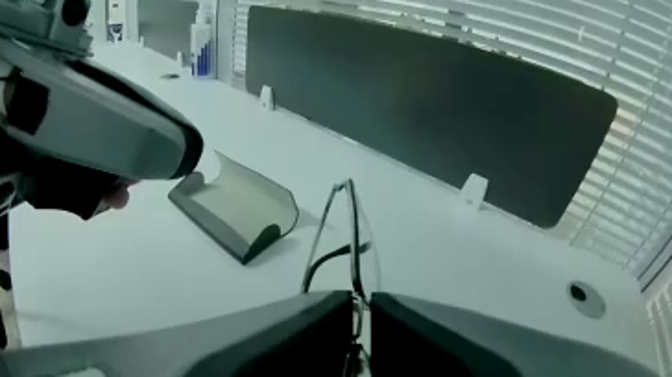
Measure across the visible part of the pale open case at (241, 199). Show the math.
Actual size ≈ 10.4 cm
Endpoints: (210, 235), (263, 175)
Apparent size = sqrt((263 - 210)^2 + (235 - 175)^2) = 80 px
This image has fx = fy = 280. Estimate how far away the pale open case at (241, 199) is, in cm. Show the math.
Depth = focal length * actual size / apparent size = 280 * 10.4 / 80 = 36.4 cm
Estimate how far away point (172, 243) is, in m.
0.296
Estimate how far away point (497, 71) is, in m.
0.403
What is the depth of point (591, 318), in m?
0.281
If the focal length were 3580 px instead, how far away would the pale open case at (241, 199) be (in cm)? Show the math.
Depth = focal length * actual size / apparent size = 3580 * 10.4 / 80 = 465.4 cm
